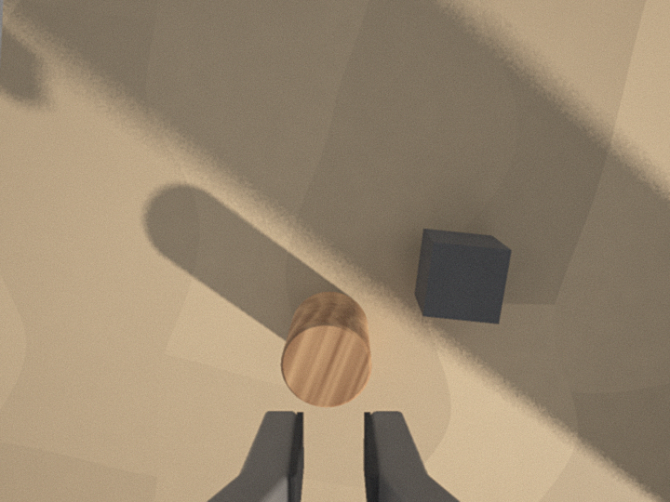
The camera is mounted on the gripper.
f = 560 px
In this image, the depth of the cube seen at <462, 276> is roughly 15.4 centimetres.
In this image, the depth of the cylinder seen at <328, 350> is roughly 15.0 centimetres.
In this image, the depth of the spot at pixel <222, 196> is roughly 17.3 centimetres.
In this image, the depth of the spot at pixel <228, 7> is roughly 16.1 centimetres.
In this image, the depth of the spot at pixel <207, 257> is roughly 17.7 centimetres.
